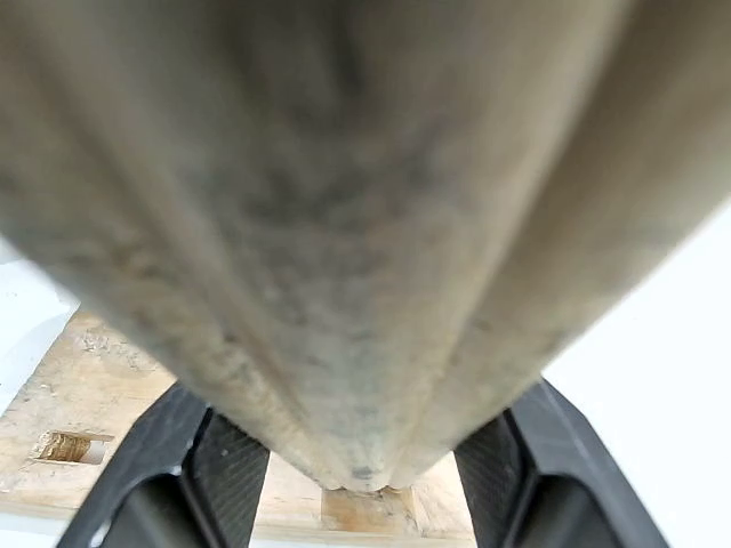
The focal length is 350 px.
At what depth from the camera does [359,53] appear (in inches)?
1.14

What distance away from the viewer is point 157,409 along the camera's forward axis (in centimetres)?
6.4

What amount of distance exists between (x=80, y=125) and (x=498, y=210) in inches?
1.66

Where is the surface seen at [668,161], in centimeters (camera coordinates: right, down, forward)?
(3.0, -1.3, 3.4)

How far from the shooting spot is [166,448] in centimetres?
5.8

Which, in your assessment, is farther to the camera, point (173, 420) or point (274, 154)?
point (173, 420)

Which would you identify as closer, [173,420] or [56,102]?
[56,102]

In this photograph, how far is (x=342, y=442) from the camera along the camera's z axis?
67mm

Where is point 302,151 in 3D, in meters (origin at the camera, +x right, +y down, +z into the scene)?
(-0.006, -0.014, 0.033)

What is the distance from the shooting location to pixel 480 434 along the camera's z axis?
0.068 m

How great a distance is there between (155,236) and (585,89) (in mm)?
46

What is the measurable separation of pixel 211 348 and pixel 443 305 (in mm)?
34

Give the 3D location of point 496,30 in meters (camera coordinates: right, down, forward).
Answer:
(0.011, -0.021, 0.028)

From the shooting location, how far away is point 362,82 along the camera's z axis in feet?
0.098

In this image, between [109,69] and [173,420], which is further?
[173,420]

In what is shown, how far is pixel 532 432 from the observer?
0.191ft

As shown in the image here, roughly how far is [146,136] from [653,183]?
5.1 centimetres

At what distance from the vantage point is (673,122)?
32mm

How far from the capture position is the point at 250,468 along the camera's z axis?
2.90 inches
